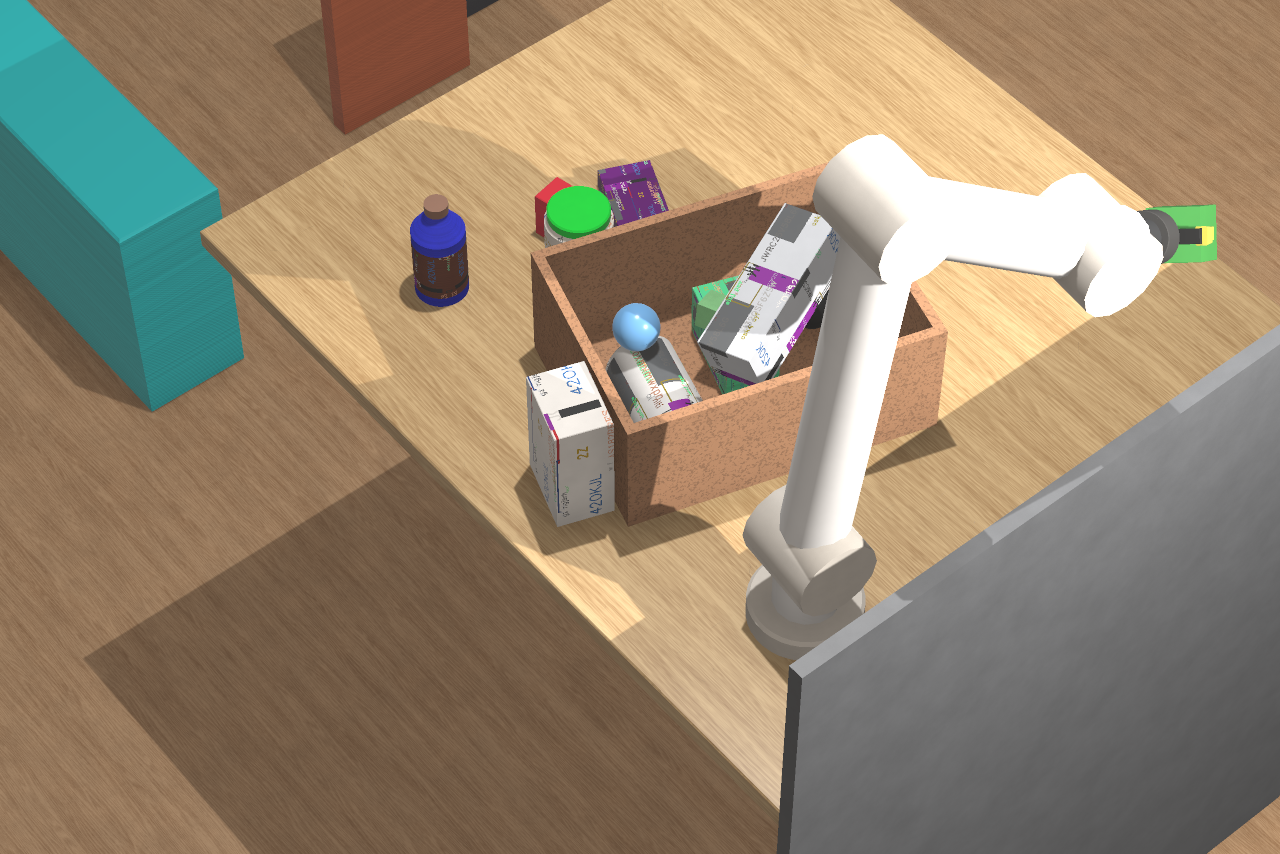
lens-to-ball @ 636,327 distance:
12 feet.
viewer distance to the spot at 1012,369:
12 feet.
the box @ 772,298 depth:
11 feet.
nearer to lens (the spot at 98,825 / the bottle @ 439,254):
The bottle @ 439,254.
